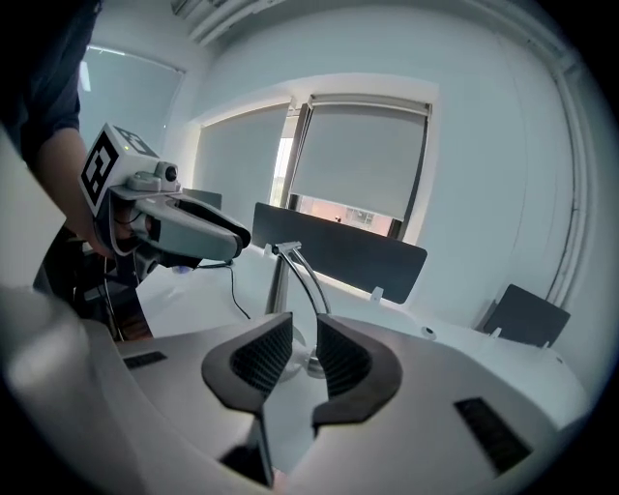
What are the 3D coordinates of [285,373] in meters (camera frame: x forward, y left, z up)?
(0.220, 0.043, -0.242)

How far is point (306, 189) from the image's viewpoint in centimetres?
89.4

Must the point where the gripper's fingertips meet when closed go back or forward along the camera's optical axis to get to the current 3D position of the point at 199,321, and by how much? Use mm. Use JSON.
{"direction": "forward", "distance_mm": 180}

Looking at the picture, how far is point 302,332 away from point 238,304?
0.199 metres

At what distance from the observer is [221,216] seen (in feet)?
0.466

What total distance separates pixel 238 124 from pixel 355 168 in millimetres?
1090

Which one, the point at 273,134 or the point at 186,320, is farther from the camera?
the point at 273,134

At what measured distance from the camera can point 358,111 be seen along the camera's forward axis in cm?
66.1

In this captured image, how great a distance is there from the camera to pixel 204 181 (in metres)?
1.287

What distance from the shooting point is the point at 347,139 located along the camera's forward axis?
2.385 ft

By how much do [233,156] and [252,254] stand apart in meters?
0.934

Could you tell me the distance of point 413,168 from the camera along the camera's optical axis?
2.056 feet

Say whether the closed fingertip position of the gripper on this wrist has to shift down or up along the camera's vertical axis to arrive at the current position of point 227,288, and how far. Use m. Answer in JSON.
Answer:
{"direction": "down", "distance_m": 0.091}

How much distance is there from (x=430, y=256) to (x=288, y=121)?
1.180 m

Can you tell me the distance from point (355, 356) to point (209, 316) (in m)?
0.393

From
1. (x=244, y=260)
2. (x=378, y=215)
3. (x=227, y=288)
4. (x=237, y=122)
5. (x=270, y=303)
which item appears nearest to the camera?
(x=270, y=303)

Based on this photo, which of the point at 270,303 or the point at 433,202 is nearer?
the point at 270,303

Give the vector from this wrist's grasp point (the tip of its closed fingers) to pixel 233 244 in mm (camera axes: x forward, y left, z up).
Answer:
(15, 59, 54)

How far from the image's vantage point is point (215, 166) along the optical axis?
1.175 metres

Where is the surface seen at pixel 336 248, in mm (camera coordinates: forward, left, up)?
(593, -113, -17)

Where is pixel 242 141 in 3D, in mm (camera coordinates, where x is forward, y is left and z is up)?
(989, 541, 844)

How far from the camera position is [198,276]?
0.441m

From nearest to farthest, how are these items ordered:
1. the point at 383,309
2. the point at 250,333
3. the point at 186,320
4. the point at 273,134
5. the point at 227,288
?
the point at 250,333 < the point at 186,320 < the point at 227,288 < the point at 383,309 < the point at 273,134

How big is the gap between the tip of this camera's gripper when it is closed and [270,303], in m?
0.136

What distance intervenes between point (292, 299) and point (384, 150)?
0.863m

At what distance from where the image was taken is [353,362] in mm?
65

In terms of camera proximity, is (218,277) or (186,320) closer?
(186,320)
